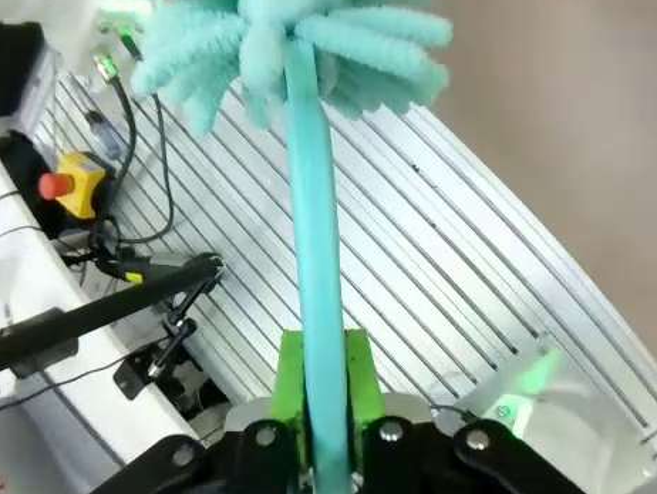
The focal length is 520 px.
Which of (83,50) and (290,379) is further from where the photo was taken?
(83,50)

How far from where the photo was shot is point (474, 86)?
35.5 centimetres

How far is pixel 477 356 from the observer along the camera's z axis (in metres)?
0.553

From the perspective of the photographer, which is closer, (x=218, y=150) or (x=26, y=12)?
(x=26, y=12)

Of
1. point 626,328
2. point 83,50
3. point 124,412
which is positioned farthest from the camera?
point 124,412

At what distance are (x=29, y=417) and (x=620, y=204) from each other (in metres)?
0.970

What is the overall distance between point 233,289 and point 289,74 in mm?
597

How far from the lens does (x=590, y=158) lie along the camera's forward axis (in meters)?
0.331

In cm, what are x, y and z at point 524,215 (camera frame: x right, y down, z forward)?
(20.0, -3.1, 50.0)

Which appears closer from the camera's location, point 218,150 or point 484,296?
point 484,296

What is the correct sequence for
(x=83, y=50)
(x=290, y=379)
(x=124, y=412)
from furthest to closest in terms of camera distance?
(x=124, y=412) → (x=83, y=50) → (x=290, y=379)

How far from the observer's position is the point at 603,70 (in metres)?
0.311

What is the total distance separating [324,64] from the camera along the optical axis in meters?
0.104

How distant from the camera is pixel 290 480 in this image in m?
0.089

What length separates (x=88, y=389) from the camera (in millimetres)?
716

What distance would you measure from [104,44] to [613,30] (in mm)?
598

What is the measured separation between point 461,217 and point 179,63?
45.6 centimetres

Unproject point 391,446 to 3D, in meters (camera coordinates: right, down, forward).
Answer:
(0.012, 0.039, 0.094)

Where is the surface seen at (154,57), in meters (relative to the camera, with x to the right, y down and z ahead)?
(-0.040, -0.043, 0.108)

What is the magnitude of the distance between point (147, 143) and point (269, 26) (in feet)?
2.121

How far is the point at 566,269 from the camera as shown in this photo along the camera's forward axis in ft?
1.618

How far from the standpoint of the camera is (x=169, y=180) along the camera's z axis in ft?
2.241

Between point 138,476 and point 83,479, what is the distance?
0.882m
